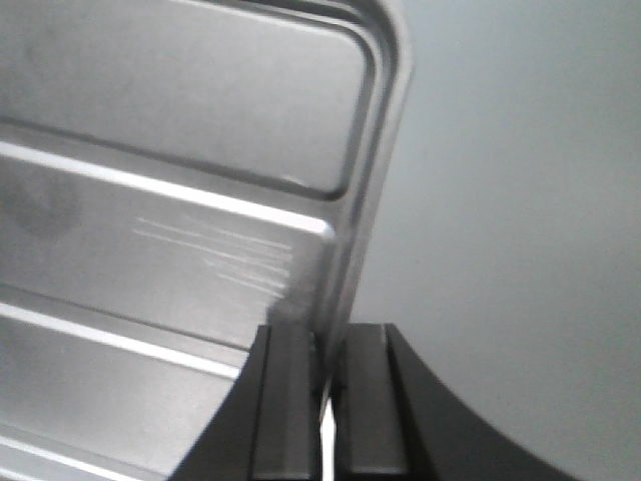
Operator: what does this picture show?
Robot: it's a close-up of dark gripper fingers at the edge of a grey panelled surface, with a plain grey area beside it.
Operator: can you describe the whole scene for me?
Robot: a pale grey panelled surface with raised edges and bright horizontal strips fills the left side, tilted in the frame. a plain, blurry grey area takes up the right. dark gripper fingers reach in from the bottom, close to the panel's edge.
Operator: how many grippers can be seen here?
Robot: there's one gripper.
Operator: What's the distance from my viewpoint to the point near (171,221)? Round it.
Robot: 5 inches
